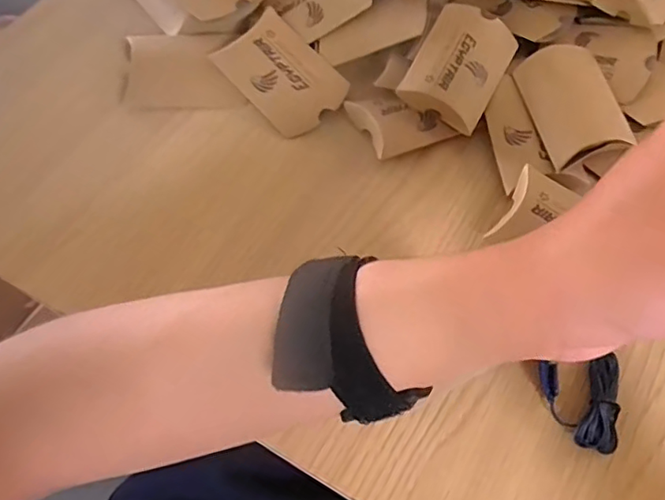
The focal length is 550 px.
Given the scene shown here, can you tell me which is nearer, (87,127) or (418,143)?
(418,143)

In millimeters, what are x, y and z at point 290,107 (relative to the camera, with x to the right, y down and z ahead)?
(-26, -97, 383)

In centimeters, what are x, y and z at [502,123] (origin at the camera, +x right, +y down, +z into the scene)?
(11.5, -8.5, 35.3)

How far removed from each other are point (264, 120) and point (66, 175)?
129mm

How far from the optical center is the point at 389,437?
0.981 feet

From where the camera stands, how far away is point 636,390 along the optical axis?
293 millimetres

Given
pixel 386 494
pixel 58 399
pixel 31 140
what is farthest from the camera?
pixel 31 140

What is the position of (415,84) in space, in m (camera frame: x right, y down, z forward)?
(0.056, -0.109, 0.355)

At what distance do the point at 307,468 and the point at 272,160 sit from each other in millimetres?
192

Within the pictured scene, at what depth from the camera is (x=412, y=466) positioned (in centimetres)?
29.2

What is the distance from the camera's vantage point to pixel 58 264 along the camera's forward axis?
36.4cm

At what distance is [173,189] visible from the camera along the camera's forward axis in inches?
14.80

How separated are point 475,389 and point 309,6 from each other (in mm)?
284

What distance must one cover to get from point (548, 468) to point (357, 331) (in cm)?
16.2

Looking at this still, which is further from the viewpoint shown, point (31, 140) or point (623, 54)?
point (31, 140)

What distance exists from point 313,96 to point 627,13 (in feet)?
0.733

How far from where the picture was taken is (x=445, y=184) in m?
0.358

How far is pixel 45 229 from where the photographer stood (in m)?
0.367

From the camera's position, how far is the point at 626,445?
0.283m

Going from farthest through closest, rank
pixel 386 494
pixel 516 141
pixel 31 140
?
1. pixel 31 140
2. pixel 516 141
3. pixel 386 494

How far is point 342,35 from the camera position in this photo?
39.2 centimetres

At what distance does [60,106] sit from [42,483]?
25.9 cm

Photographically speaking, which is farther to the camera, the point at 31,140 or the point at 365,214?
the point at 31,140
